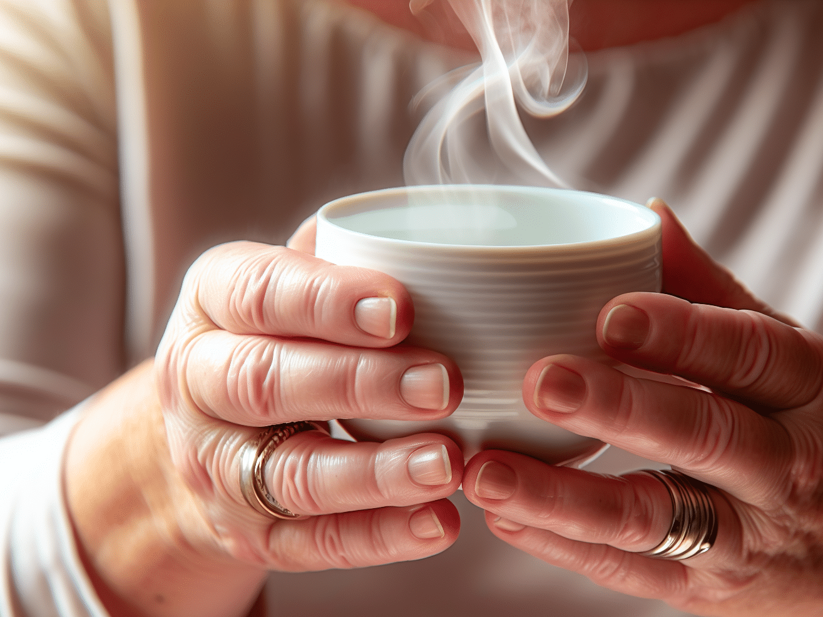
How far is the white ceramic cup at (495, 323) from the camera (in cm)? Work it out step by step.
Opposite edges: (315, 254), (659, 254)
True size: about 8.1 cm
Size in pixels = 659 - 315 = 344 px
Focal length: about 2510 px
Distance from the camera = focal length * true size / size in pixels = 2510 * 8.1 / 344 = 59.1 cm
